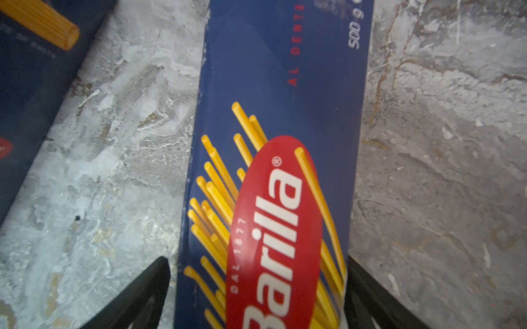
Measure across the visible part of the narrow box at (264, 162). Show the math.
Real span ~ 6.5 cm
Edge pixels: (190, 156), (355, 171)
Span in pixels = sqrt((355 - 190)**2 + (171 - 156)**2) = 166 px
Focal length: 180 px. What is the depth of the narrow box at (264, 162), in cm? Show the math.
Distance = focal length * real span / span in pixels = 180 * 6.5 / 166 = 7.0 cm
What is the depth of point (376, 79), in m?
0.107
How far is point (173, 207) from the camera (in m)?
0.107
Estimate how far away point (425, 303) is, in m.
0.104
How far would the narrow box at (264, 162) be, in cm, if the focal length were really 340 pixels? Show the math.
Distance = focal length * real span / span in pixels = 340 * 6.5 / 166 = 13.3 cm
